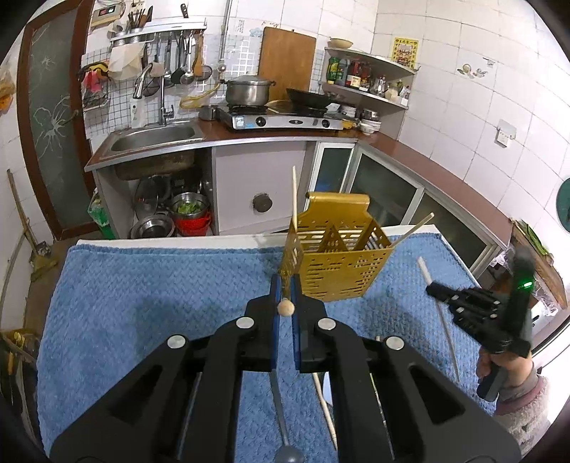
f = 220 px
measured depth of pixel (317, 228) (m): 0.35
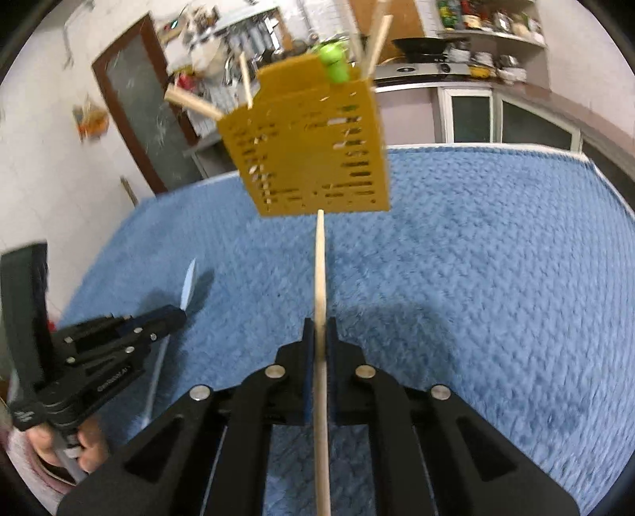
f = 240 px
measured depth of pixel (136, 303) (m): 0.25
